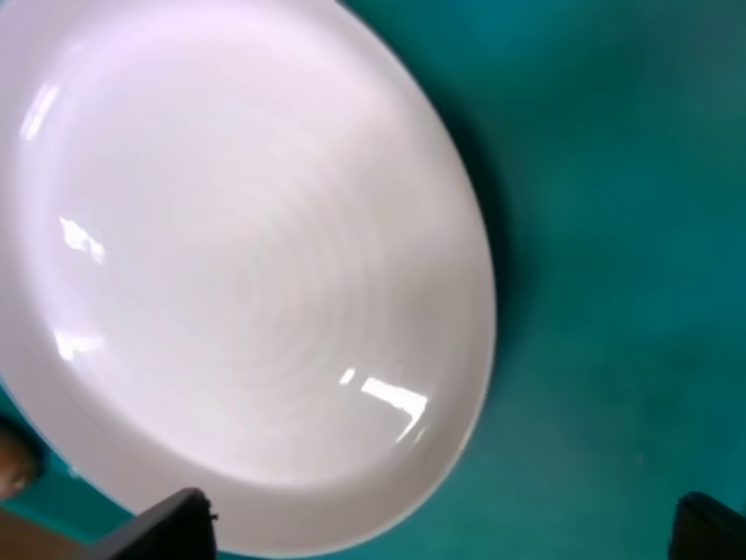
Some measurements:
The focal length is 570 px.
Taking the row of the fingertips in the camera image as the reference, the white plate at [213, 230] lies above it.
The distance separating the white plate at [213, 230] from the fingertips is 5.1 inches.
